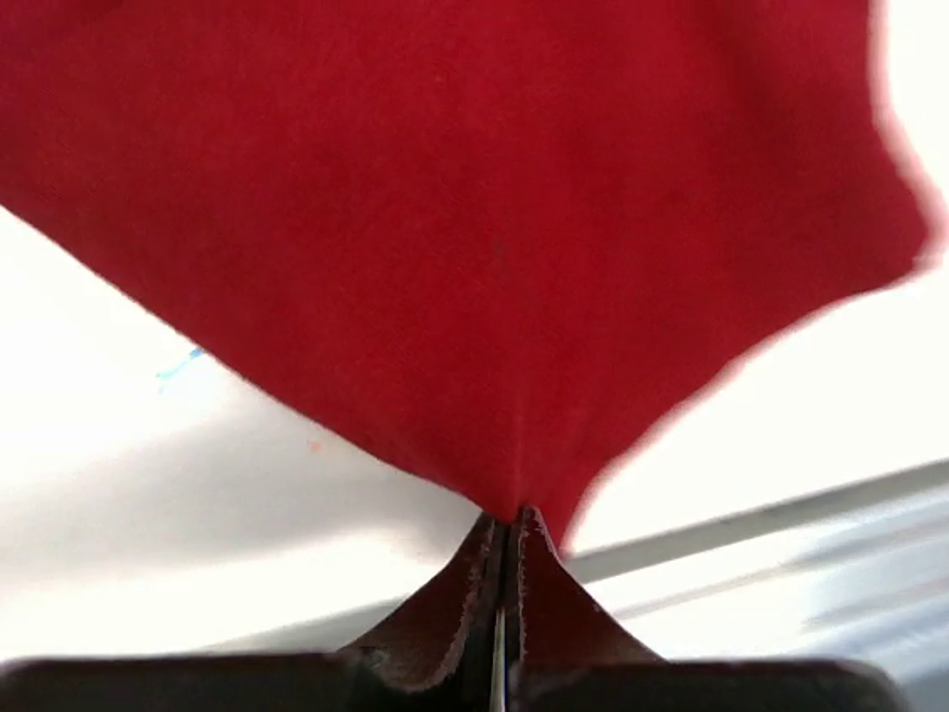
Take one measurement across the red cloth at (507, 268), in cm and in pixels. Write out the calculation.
Actual span ≈ 20.3 cm
Opposite edges: (91, 268), (909, 268)
Span in pixels = 909 - 91 = 818 px
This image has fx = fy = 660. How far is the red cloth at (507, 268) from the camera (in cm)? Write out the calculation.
Distance = focal length × actual span / span in pixels = 660 × 20.3 / 818 = 16.4 cm
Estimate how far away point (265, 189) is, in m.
0.136
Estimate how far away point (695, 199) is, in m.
0.160
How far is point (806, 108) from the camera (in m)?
0.155
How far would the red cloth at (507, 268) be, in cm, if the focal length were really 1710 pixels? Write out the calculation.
Distance = focal length × actual span / span in pixels = 1710 × 20.3 / 818 = 42.4 cm
